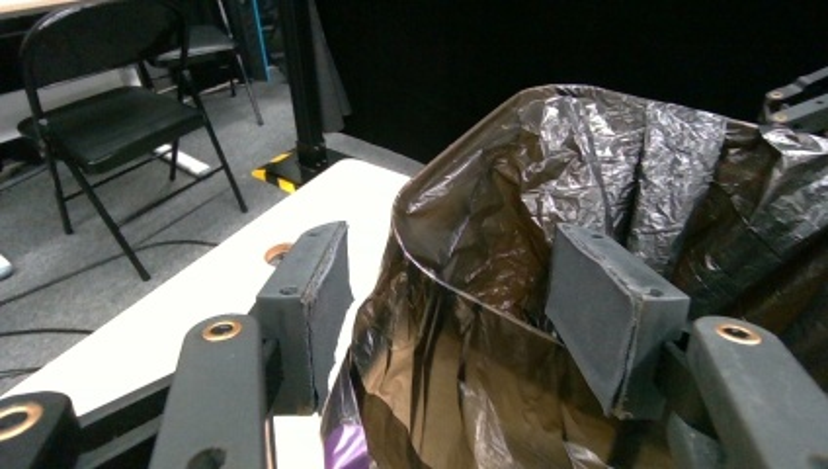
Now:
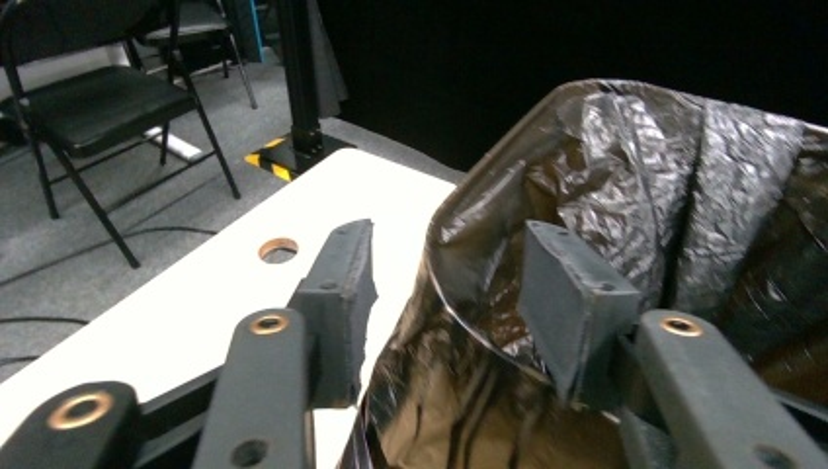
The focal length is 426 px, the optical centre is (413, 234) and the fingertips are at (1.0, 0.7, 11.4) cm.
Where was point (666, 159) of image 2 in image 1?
[616, 151]
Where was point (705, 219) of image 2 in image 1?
[649, 202]
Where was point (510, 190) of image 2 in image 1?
[470, 174]
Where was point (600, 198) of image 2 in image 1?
[557, 185]
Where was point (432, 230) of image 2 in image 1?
[399, 202]
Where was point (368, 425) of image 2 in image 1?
[351, 365]
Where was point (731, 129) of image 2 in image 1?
[668, 125]
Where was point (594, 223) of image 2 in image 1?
[552, 207]
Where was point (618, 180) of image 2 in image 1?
[572, 169]
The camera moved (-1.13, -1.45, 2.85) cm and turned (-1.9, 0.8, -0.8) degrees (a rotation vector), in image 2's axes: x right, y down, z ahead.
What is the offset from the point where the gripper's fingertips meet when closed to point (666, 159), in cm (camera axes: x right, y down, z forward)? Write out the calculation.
Same point in image 1: (616, 151)
Lens distortion: small
Without the rotation = (616, 151) rotated by (1.9, -0.8, 0.8) degrees = (611, 140)
Parallax in x = 611 − 666 = -55 px
Pixels from centre = 611 − 413 = 198 px
Depth = (focal length × move right − pixels from centre × move ahead) ÷ parallax = (426 × (-1.13) − 198 × 2.85) ÷ (-55) = (-481.38 − 564.3) ÷ (-55) = -1045.68 ÷ (-55) = 19.0 cm
Right of the camera ≈ 11.5 cm
Down from the camera ≈ -3.4 cm
Offset = (right, down, depth) − fingertips = (11.5, -3.4, 19.0) − (1.0, 0.7, 11.4) = (10.5, -4.1, 7.6) cm
Would the fingertips close on that exact spot? no
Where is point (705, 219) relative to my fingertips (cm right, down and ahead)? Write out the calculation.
Same point in image 1: (649, 202)
Lens distortion: small
Without the rotation = (649, 202) rotated by (1.9, -0.8, 0.8) degrees = (642, 191)
Parallax in x = 642 − 705 = -63 px
Pixels from centre = 642 − 413 = 229 px
Depth = (focal length × move right − pixels from centre × move ahead) ÷ parallax = (426 × (-1.13) − 229 × 2.85) ÷ (-63) = (-481.38 − 652.65) ÷ (-63) = -1134.03 ÷ (-63) = 18.0 cm
Right of the camera = (x − centre x) × depth ÷ focal length = (705 − 413) × 18.0 ÷ 426 = 12.3 cm
Down from the camera = (y − centre y) × depth ÷ focal length = (219 − 234) × 18.0 ÷ 426 = -0.6 cm
Offset = (right, down, depth) − fingertips = (12.3, -0.6, 18.0) − (1.0, 0.7, 11.4) = (11.3, -1.3, 6.6) cm
Would the fingertips close on that exact spot? no
